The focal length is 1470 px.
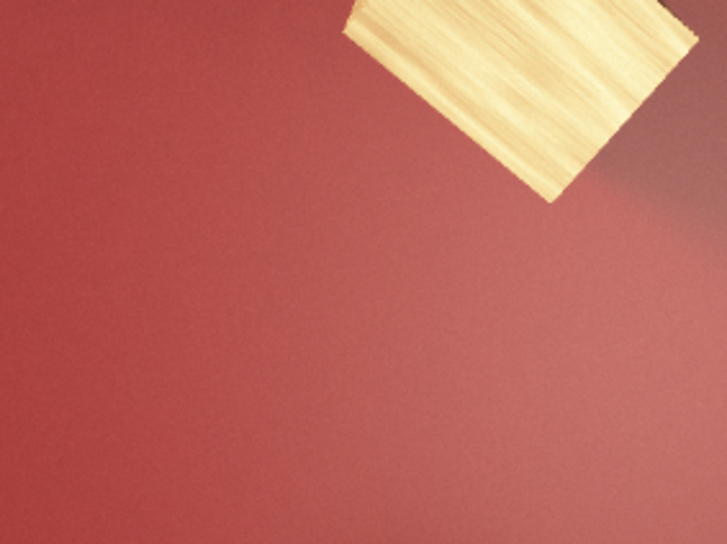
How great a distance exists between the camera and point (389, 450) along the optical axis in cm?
27.0

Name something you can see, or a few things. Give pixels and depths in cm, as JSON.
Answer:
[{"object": "block", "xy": [517, 24], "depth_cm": 20.3}]

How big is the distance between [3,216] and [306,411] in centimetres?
6.4

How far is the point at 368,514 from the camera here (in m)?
0.275

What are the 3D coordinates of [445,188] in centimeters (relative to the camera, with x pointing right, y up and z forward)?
(1.4, 1.4, 25.4)

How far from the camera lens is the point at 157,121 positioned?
0.253 meters

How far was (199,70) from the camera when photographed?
0.250m

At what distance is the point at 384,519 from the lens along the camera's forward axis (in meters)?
0.275

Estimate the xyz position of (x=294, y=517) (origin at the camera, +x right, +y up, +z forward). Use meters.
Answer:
(-0.013, -0.046, 0.276)

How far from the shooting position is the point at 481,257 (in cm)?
25.8

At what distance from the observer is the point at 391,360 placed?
26.5 centimetres

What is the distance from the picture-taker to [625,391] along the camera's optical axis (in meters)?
0.264
